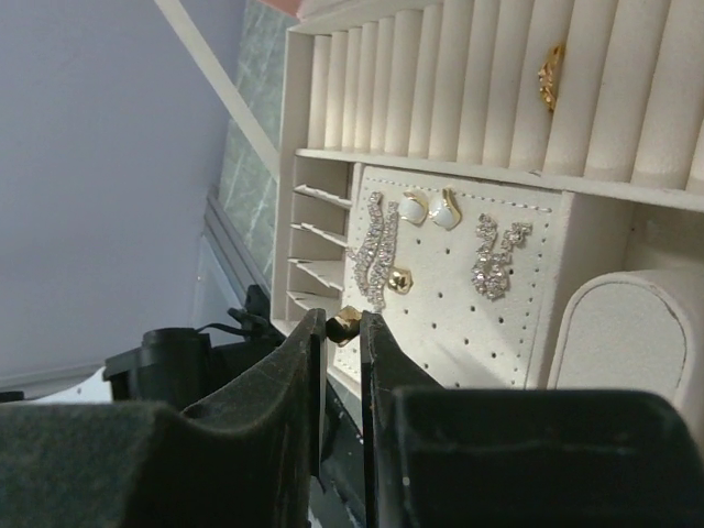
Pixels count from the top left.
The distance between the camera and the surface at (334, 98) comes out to 24.3 cm.
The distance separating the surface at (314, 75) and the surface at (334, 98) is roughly 2.2 cm.
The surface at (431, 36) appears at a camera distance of 18.4 cm.
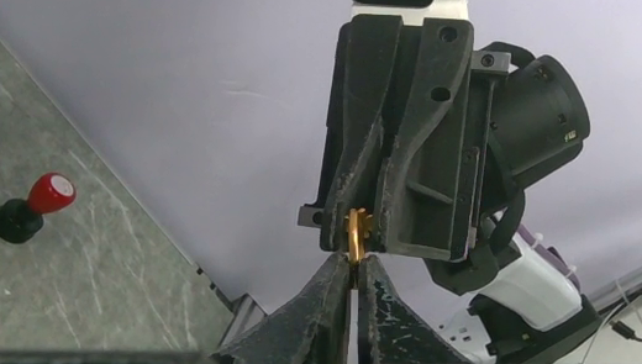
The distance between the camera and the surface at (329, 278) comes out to 11.9 cm.
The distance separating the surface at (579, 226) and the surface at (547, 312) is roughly 31.5 cm.
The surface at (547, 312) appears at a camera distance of 47.3 cm.
